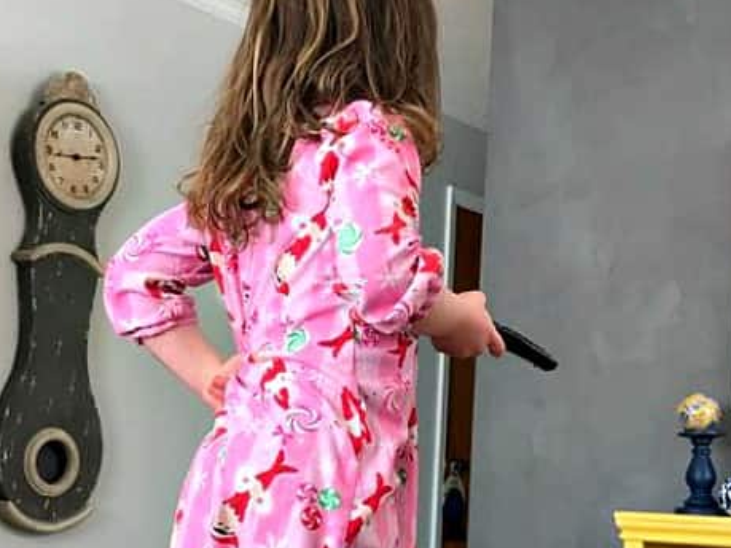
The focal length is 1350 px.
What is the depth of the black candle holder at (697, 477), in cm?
340.6
